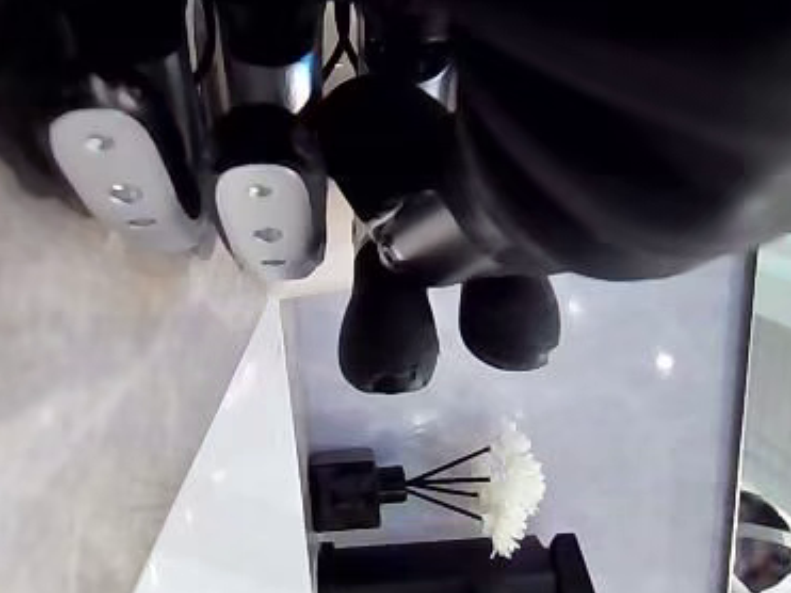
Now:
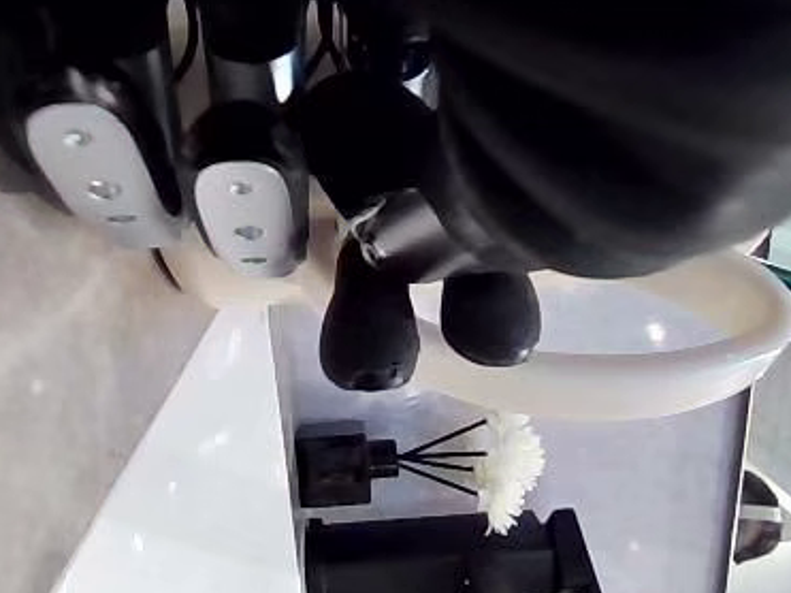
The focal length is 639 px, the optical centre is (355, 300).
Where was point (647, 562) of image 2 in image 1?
[648, 586]
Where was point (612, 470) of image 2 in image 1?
[612, 496]
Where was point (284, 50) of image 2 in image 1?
moved
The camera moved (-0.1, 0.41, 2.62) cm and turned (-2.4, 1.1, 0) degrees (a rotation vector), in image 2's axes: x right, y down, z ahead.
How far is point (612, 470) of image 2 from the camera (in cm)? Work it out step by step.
Match in image 1: (612, 496)
Lens distortion: small
With the camera's turn undone = (612, 496) rotated by (2.4, -1.1, 0) degrees = (595, 466)
Disparity in x = 595 - 612 = -17 px
Pixels from centre = 595 - 355 = 240 px
Depth = (focal length * move right - pixels from centre * move ahead) / disparity = (639 * (-0.1) - 240 * 2.62) / (-17) = (-63.9 - 628.8) / (-17) = -692.7 / (-17) = 40.7 cm
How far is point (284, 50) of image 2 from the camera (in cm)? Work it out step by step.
Match in image 1: it moved, so can't triangulate
Depth ≈ 8.7 cm
